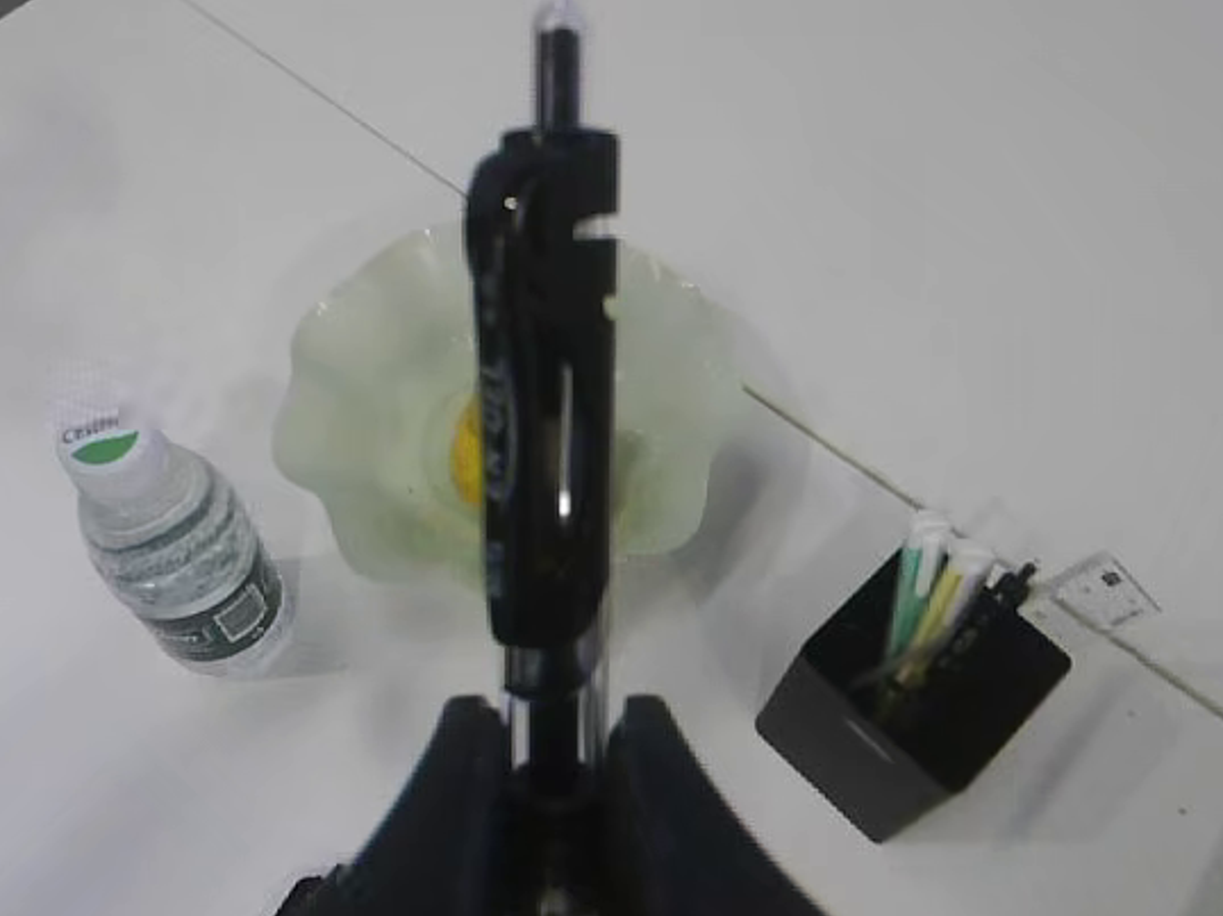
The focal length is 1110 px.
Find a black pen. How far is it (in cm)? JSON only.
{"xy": [544, 403], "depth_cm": 9.7}
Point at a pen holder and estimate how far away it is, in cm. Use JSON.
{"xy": [919, 721], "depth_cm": 43.1}
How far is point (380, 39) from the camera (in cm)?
71.5
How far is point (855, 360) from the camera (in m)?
0.602
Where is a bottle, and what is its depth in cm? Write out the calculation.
Location: (176, 553)
Opposite edges: (103, 580), (242, 503)
Span in the image = √((242 − 103)² + (580 − 503)²) = 159 px
Physical span ≈ 5.9 cm
Distance from the camera = focal length × physical span ÷ span in the image = 1110 × 5.9 ÷ 159 = 41.2 cm
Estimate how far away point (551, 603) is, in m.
0.104
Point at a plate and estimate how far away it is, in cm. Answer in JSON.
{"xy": [678, 380], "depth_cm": 55.9}
